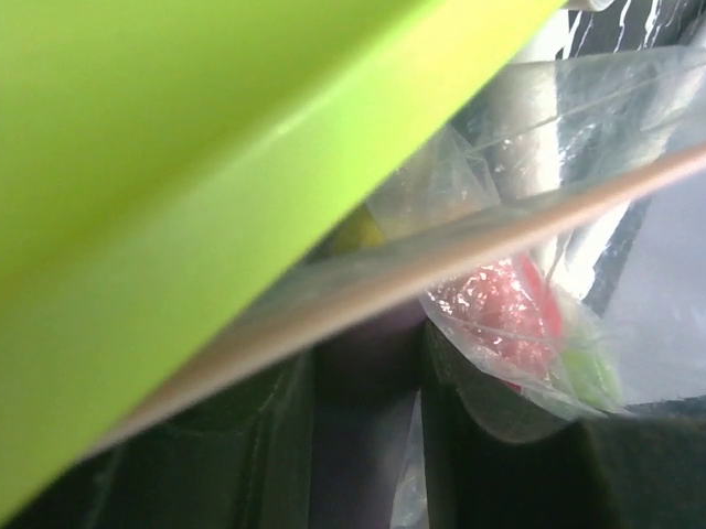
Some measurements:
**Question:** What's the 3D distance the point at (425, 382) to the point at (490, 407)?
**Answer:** 1.4 centimeters

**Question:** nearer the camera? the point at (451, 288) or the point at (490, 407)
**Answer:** Should be the point at (490, 407).

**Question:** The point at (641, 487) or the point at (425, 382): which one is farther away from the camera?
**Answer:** The farther one is the point at (425, 382).

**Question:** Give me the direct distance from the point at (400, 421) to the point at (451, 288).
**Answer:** Roughly 3.9 centimeters in a straight line.

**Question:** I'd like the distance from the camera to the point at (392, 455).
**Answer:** Somewhere near 12.7 centimeters.

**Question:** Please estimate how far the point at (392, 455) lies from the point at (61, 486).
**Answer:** It's about 10.7 centimeters.

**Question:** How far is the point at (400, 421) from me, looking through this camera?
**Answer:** Roughly 12.6 centimeters.

